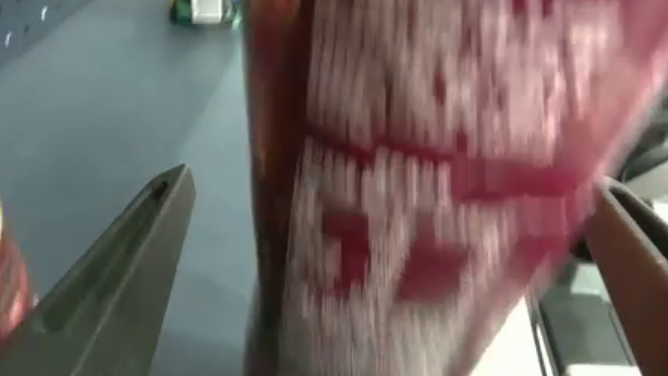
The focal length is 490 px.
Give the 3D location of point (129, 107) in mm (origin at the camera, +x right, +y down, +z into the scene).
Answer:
(-154, -61, 378)

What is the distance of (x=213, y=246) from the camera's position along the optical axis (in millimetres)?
261

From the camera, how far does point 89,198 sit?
0.967 ft

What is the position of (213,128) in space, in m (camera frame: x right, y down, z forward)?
(-0.085, -0.042, 0.353)

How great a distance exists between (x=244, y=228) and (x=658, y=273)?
214 millimetres

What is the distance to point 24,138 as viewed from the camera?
0.346 metres

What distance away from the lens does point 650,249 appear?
91mm

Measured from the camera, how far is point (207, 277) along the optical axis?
24.4 cm

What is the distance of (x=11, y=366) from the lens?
7.0 centimetres

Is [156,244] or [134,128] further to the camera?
[134,128]

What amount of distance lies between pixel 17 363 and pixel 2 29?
18.04 inches

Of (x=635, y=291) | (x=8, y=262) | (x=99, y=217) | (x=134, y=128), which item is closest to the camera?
(x=635, y=291)

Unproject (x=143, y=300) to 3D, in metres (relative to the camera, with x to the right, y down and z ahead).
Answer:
(-0.036, 0.021, 0.093)

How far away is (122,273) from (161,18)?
484 mm

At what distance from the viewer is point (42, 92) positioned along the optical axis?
399mm

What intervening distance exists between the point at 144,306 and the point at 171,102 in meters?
0.315

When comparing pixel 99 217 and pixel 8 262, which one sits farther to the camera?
pixel 99 217

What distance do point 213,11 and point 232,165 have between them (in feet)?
0.708

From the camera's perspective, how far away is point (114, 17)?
1.680 feet

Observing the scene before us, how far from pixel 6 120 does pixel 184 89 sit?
128 mm

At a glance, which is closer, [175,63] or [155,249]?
[155,249]

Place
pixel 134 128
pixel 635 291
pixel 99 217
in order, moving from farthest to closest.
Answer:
pixel 134 128, pixel 99 217, pixel 635 291

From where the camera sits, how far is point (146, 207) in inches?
4.16
